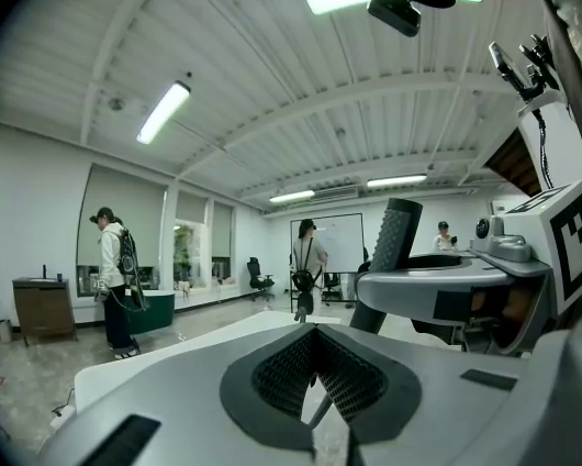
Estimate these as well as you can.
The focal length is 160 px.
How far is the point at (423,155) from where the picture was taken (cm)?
approximately 233.9 centimetres
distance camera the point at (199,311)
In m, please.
approximately 3.051 metres
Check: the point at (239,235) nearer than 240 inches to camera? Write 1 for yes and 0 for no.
1
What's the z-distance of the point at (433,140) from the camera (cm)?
approximately 196.8 centimetres
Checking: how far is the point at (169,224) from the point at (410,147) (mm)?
approximately 4698 millimetres
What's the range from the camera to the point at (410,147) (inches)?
approximately 90.0 inches
